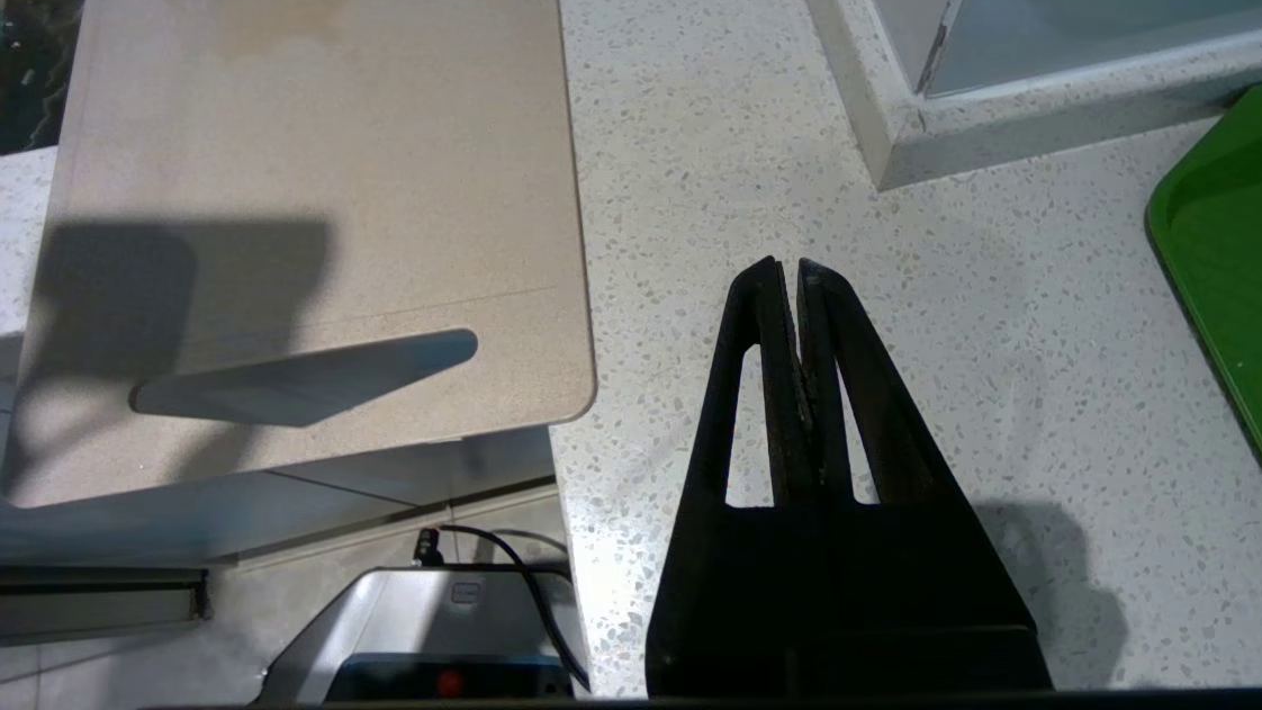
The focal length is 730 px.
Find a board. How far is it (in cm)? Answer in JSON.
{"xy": [303, 158], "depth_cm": 38.2}
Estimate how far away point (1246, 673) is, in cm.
29.6
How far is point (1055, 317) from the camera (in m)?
0.35
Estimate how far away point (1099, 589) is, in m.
0.31
